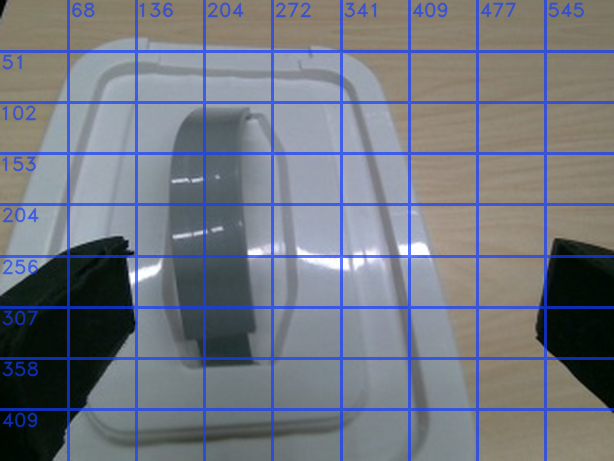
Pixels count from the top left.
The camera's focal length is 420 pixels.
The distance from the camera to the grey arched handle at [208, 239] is 0.135 m.
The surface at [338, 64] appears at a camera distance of 0.243 m.
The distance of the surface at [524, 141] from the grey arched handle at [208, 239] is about 0.202 m.
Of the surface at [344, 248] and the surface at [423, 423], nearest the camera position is the surface at [423, 423].
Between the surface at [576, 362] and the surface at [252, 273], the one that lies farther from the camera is the surface at [252, 273].
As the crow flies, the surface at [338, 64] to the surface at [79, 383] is 0.221 m.
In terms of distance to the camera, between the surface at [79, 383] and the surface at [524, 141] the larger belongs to the surface at [524, 141].
